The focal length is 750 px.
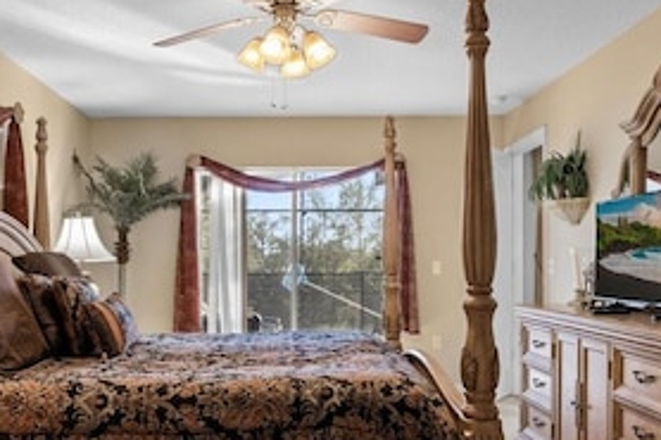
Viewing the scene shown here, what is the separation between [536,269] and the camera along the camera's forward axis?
6.13 metres

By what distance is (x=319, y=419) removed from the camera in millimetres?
2500

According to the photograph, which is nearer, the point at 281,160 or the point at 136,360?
the point at 136,360

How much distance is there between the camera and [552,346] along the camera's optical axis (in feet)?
13.2

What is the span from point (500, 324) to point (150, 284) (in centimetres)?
307

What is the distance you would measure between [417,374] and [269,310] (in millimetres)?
3821

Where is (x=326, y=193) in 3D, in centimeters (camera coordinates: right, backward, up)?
(-5, -669, 21)

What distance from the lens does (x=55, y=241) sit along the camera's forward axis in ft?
17.5

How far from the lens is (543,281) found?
5907 mm

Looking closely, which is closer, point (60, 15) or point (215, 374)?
point (215, 374)

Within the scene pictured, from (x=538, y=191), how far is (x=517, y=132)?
1091 mm

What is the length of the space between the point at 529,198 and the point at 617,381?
11.4 feet

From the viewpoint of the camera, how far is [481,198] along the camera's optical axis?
2.72 metres

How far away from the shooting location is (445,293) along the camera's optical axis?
6563 mm

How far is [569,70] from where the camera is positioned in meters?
5.30

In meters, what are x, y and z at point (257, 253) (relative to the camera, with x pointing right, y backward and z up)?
(-0.66, -6.67, -0.31)

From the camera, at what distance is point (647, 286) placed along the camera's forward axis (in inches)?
144

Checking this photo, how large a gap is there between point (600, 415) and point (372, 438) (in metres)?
1.44

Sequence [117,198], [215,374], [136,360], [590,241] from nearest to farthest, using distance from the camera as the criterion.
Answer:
[215,374] → [136,360] → [590,241] → [117,198]

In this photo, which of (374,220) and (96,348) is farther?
(374,220)

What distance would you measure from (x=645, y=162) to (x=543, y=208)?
1.82 metres

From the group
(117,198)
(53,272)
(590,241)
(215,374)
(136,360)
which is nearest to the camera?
(215,374)

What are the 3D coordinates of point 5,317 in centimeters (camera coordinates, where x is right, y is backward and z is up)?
(-131, -291, -40)
